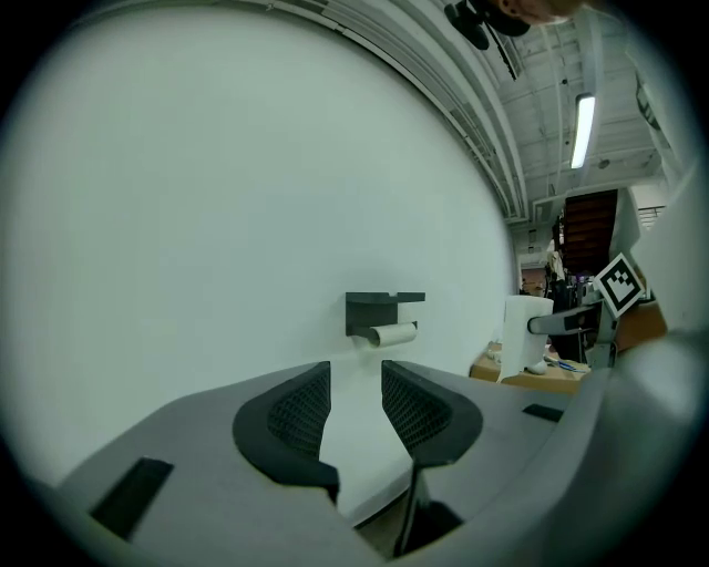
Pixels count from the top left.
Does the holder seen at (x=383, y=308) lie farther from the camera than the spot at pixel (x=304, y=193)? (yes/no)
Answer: Yes
